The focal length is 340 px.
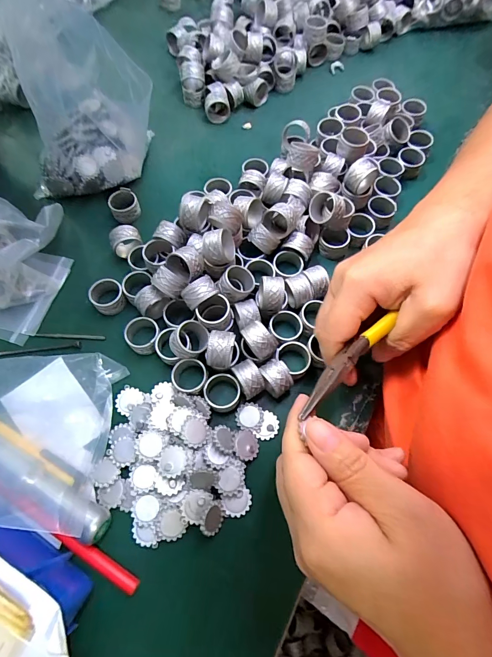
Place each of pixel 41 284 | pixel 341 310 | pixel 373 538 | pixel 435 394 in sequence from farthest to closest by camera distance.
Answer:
pixel 41 284 > pixel 341 310 > pixel 435 394 > pixel 373 538

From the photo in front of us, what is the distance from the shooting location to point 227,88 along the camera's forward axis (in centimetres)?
39.4

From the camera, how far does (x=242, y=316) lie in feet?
0.91

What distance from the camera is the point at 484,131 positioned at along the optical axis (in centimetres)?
23.7

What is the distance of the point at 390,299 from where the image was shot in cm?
20.3

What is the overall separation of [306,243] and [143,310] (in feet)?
0.50

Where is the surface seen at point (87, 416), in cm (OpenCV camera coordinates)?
(-12.2, 6.8, 26.4)

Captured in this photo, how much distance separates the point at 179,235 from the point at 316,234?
0.13 metres

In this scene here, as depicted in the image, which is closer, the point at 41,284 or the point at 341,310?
the point at 341,310

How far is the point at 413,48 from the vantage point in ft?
1.47

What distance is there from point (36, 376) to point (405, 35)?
586mm

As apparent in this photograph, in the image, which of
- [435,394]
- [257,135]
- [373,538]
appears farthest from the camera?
[257,135]

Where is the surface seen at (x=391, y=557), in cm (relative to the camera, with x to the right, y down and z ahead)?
(5.5, 8.7, 13.1)

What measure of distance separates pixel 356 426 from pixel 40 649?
0.22 meters

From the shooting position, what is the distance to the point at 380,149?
1.168 feet

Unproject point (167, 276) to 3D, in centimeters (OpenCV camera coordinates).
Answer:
(-6.2, -4.1, 27.1)

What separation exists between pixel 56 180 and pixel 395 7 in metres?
0.46

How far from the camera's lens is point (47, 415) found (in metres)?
0.27

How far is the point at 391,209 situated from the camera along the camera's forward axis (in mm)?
340

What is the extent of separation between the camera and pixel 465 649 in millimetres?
125

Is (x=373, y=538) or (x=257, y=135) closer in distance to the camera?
(x=373, y=538)

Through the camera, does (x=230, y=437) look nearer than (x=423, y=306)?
No

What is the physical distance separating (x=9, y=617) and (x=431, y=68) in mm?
628
